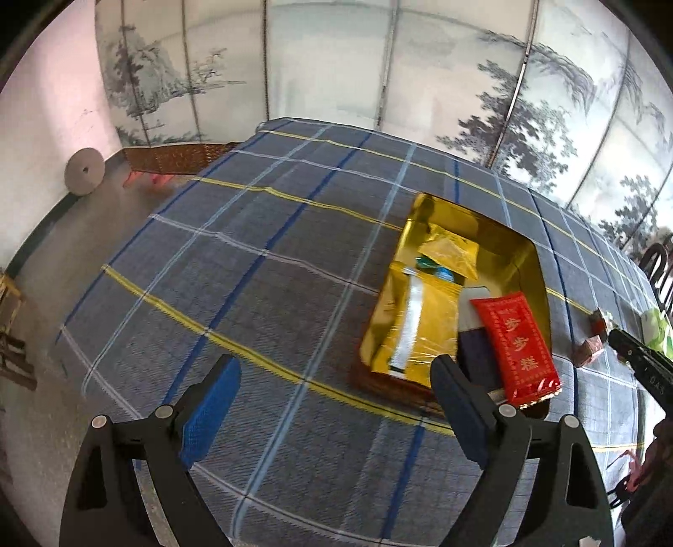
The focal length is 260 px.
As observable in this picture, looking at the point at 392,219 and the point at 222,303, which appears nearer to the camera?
the point at 222,303

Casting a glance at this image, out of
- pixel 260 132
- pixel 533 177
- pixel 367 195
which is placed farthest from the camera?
pixel 533 177

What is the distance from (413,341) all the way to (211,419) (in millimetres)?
139

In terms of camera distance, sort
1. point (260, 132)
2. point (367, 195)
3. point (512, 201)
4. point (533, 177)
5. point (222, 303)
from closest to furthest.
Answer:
point (222, 303) < point (367, 195) < point (512, 201) < point (260, 132) < point (533, 177)

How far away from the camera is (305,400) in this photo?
0.19 m

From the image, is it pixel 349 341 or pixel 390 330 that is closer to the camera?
pixel 390 330

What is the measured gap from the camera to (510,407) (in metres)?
0.07

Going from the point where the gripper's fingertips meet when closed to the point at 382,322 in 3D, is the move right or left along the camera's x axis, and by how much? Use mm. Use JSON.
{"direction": "right", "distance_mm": 34}

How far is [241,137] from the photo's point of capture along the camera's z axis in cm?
111.3

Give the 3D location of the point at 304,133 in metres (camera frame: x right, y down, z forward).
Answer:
(-0.068, -0.340, 0.504)

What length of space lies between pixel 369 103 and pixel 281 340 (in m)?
1.03

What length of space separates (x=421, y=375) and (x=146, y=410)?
234 mm

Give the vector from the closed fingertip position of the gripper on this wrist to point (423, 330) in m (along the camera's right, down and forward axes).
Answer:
(0.064, -0.003, 0.049)

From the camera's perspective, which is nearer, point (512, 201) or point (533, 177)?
point (512, 201)

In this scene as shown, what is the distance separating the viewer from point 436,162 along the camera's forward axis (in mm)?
470

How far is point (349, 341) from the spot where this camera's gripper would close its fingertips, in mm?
98

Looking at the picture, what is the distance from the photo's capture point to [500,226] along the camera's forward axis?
277 mm

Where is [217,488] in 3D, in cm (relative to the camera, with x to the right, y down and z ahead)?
(-8.8, 15.2, 13.5)

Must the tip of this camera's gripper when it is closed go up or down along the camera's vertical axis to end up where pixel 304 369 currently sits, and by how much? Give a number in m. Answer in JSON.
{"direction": "down", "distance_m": 0.035}

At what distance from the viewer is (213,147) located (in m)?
1.20

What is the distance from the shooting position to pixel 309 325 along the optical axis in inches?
9.21

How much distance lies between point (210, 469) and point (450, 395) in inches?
7.13

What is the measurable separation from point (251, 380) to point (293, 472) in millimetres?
84

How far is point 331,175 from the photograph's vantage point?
0.39 meters

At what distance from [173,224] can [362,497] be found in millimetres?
386

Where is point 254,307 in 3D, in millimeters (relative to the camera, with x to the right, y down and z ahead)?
(-77, 21, 240)

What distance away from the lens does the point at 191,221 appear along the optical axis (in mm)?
311
